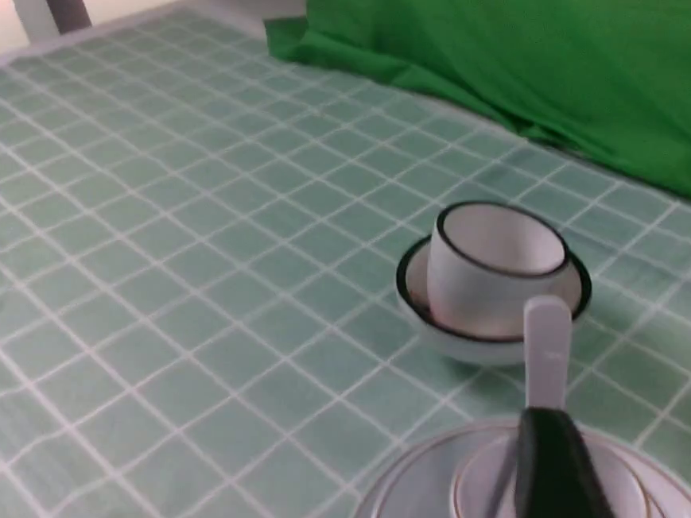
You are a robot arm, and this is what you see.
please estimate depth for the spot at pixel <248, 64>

Close to 0.774 meters.

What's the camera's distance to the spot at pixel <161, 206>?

Roughly 0.578 meters from the viewpoint.

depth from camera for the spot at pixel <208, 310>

Somewhere near 0.484 meters.

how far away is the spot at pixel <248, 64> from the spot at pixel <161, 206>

0.259 meters or so.

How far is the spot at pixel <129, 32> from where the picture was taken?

0.858 meters or so.

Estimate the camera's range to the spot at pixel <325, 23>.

Around 0.762 meters.

